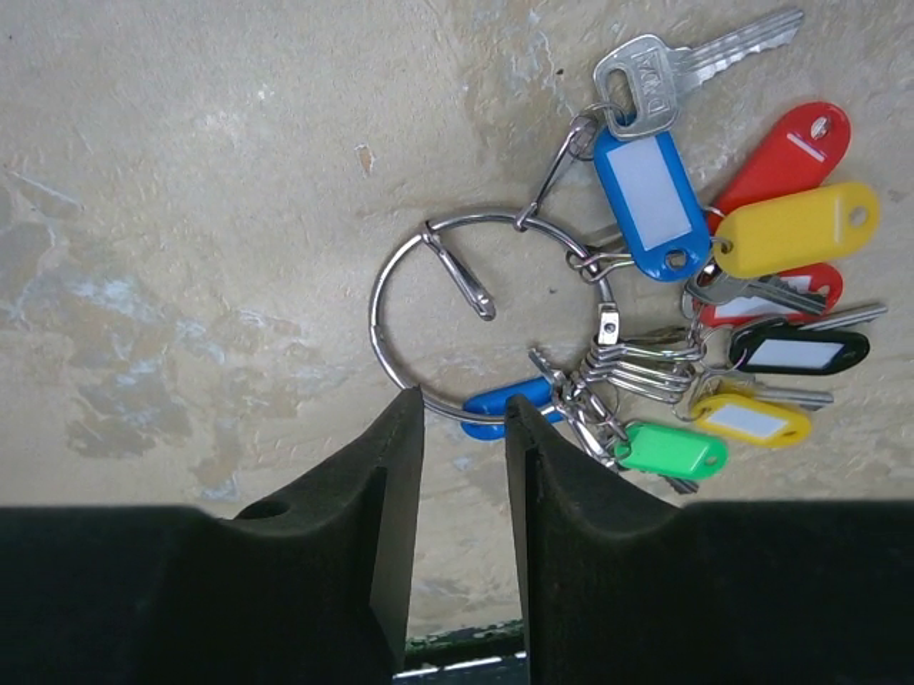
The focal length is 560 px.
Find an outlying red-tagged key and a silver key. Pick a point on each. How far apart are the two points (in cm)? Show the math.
Outlying red-tagged key: pixel (807, 141), depth ≈ 15.5 cm
Silver key: pixel (661, 74), depth ≈ 14.9 cm
Offset in the image plane ≈ 4.6 cm
Depth offset = 15.5 - 14.9 = 0.6 cm
Straight-line distance = sqrt(offset in the image plane^2 + depth offset^2) = sqrt(4.6^2 + 0.6^2) = 4.6 cm
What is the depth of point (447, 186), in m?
0.170
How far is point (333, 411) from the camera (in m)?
0.222
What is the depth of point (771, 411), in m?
0.209
